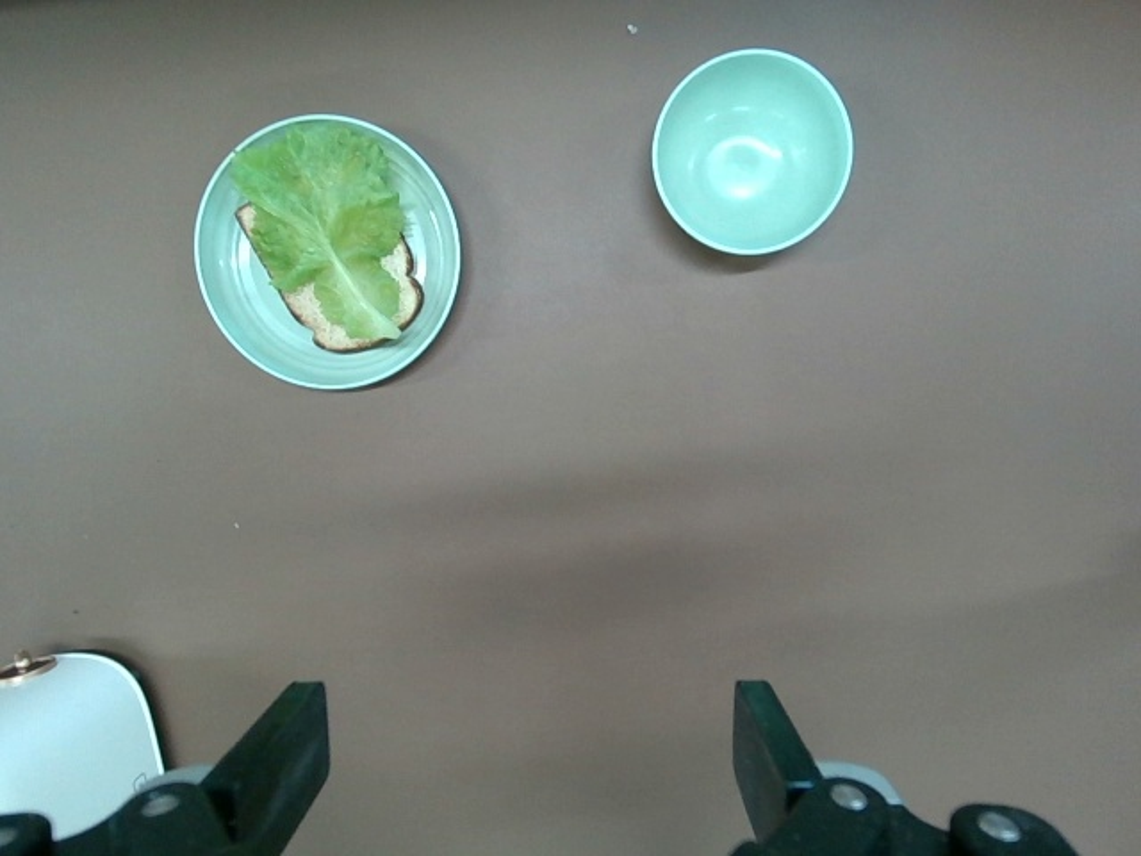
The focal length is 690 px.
When the mint-green bowl seen at (751, 159) is moved to the green plate seen at (246, 307), does it go right or left in the photo?

left

If the gripper fingers can only open to 7 cm, is the mint-green bowl seen at (751, 159) narrow enough to fit between them? Yes or no?

no

Starting from the mint-green bowl seen at (751, 159), which way in the image do you go to reach the green plate seen at (246, 307): up or down?

down

